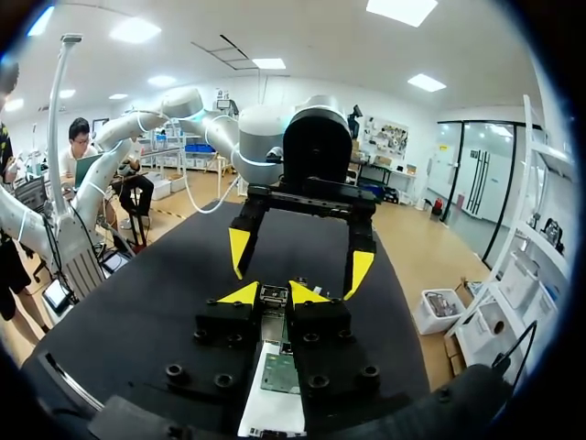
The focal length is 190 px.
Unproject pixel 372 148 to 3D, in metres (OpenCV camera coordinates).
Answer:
(1.998, -1.411, 3.728)

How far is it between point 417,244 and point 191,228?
2624 mm

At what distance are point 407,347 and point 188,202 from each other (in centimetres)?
293.8

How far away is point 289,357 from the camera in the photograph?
0.396ft

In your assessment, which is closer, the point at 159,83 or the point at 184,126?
the point at 184,126

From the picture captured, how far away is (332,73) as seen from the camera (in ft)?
10.042

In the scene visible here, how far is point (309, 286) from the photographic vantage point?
401 millimetres

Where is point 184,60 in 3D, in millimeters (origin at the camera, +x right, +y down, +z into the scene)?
(-1875, -3002, 2531)

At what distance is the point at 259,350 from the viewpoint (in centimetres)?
24.7

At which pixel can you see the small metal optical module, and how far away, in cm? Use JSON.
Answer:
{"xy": [273, 295], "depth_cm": 9.9}

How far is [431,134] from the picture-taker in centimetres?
317.6

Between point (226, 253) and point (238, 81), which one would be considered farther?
point (238, 81)

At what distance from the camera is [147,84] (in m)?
3.307

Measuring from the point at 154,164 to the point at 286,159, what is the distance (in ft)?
19.399

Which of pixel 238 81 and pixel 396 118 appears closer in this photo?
pixel 396 118

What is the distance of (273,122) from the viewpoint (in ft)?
1.029

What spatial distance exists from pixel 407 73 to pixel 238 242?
3834 mm

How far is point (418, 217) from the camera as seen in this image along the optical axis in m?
3.015
